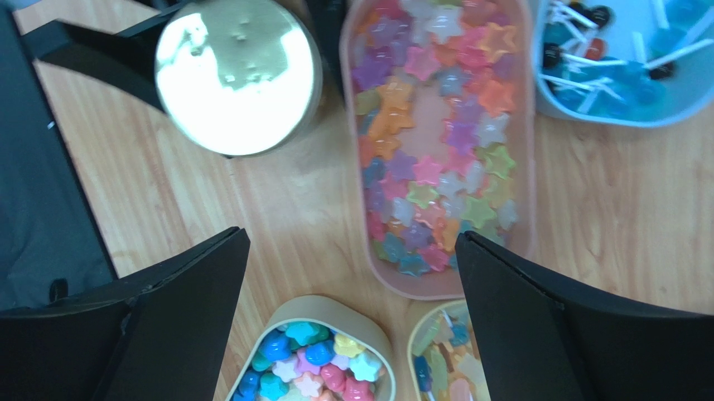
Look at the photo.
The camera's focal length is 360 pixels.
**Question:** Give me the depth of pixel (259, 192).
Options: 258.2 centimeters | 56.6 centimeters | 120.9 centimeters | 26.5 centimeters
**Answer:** 26.5 centimeters

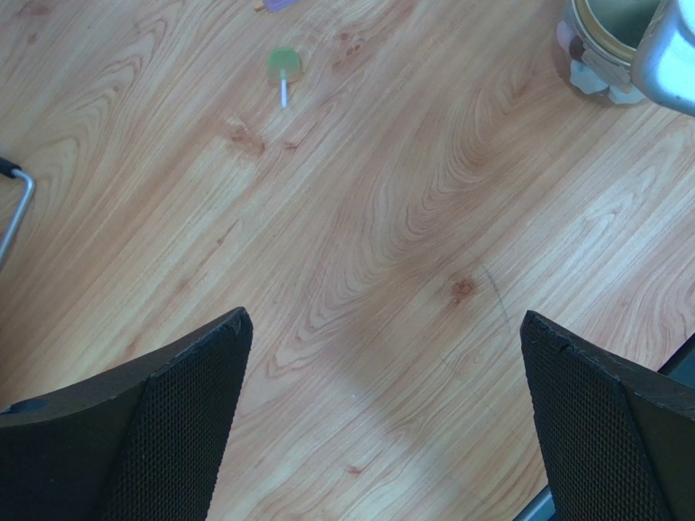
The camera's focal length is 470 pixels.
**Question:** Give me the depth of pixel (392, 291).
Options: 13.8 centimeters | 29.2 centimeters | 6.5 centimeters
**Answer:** 29.2 centimeters

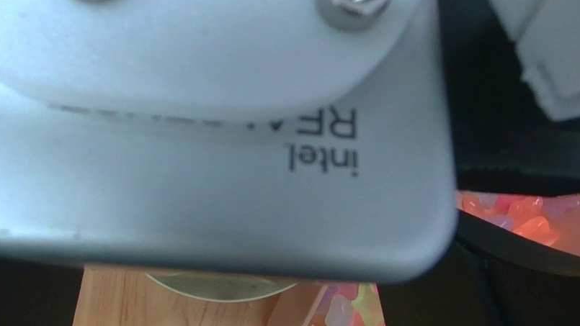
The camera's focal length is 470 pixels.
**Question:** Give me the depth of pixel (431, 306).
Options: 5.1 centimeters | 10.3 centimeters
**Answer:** 10.3 centimeters

